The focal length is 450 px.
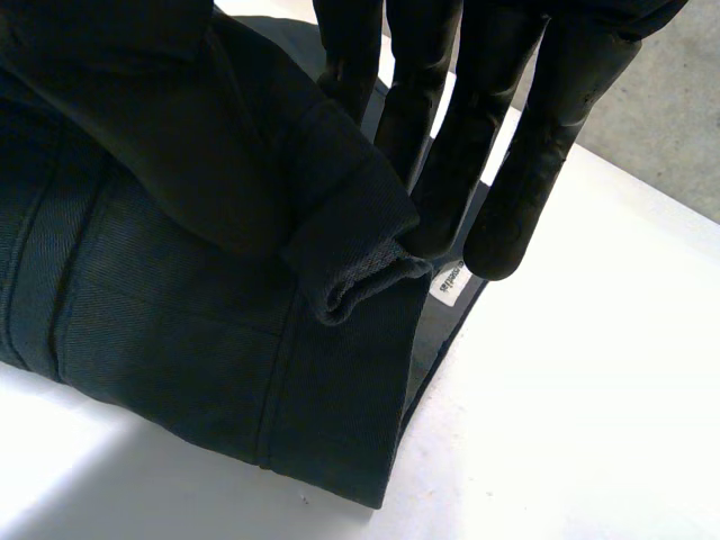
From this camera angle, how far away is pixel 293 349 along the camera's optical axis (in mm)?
125

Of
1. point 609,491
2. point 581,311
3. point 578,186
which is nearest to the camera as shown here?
point 609,491

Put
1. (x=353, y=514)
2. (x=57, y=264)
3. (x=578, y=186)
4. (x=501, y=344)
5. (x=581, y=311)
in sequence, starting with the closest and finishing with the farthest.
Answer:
(x=57, y=264) → (x=353, y=514) → (x=501, y=344) → (x=581, y=311) → (x=578, y=186)

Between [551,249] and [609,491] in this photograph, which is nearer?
[609,491]

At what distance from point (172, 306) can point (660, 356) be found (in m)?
0.30

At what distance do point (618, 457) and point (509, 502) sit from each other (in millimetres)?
75

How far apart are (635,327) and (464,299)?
14.1 centimetres

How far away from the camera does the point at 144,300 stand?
12.3 centimetres

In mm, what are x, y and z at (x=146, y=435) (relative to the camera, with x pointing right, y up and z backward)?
(-66, -54, -140)

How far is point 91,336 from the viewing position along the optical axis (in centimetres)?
12.3

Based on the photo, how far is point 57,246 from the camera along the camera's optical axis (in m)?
0.12

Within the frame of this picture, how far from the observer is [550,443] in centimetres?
19.7

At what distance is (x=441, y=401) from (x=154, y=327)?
0.403 ft

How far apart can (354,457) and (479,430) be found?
84 millimetres

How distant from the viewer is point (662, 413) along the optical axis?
244 millimetres

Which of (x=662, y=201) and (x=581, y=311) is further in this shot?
(x=662, y=201)

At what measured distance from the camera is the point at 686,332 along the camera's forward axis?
0.33 metres

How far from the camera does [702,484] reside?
215mm

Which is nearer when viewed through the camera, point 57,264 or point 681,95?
point 57,264

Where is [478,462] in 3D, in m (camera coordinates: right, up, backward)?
(0.049, -0.079, -0.176)

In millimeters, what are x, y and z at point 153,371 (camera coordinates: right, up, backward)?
(-58, -30, -125)

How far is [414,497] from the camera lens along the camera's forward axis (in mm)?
156

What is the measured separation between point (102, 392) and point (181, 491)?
0.04 m
